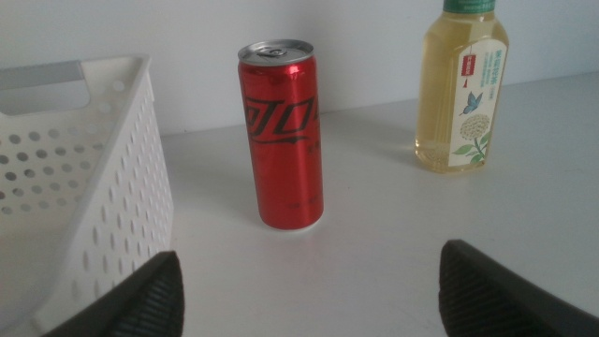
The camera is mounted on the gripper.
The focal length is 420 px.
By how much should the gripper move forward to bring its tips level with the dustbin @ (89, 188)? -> 5.6 centimeters
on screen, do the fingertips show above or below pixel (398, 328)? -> above
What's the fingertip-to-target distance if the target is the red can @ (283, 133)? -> 18.5 centimeters
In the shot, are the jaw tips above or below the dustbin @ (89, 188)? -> below
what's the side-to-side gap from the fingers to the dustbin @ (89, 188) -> left 8.8 centimeters
